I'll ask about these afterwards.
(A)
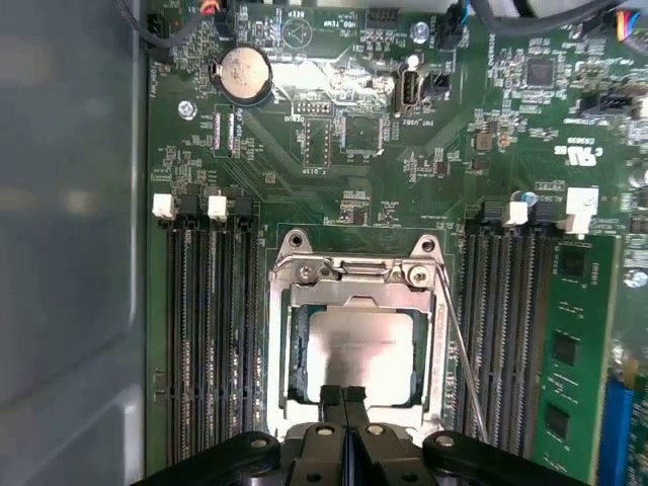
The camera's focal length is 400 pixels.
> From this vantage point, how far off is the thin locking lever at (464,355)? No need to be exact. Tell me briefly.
Maybe 17cm.
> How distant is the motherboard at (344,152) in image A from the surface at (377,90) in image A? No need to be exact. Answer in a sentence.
The distance is about 3cm.
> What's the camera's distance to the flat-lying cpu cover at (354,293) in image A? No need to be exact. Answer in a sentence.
The flat-lying cpu cover at (354,293) in image A sits about 16cm away.
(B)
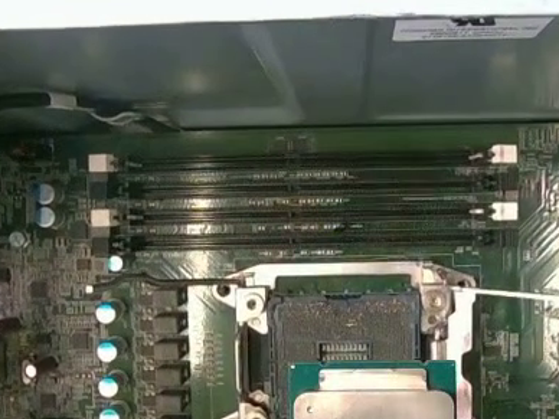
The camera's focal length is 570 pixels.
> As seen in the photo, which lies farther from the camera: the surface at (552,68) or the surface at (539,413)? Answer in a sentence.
The surface at (539,413) is the more distant one.
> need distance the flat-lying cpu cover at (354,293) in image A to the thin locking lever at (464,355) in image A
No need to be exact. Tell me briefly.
6cm
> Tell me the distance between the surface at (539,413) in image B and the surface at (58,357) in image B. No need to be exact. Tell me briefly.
Straight line: 19cm.
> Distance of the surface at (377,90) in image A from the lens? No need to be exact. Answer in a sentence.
That's 17cm.
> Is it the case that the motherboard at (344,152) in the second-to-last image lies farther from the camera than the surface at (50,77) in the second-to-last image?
yes
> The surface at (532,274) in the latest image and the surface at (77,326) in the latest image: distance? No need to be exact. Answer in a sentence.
My estimate is 18cm.
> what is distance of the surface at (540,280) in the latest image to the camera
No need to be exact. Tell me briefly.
21cm from the camera.
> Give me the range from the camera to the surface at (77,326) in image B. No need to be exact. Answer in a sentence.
It's about 24cm away.
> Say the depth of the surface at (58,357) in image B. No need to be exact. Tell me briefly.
24cm.
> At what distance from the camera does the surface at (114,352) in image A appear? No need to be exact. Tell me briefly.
About 15cm.
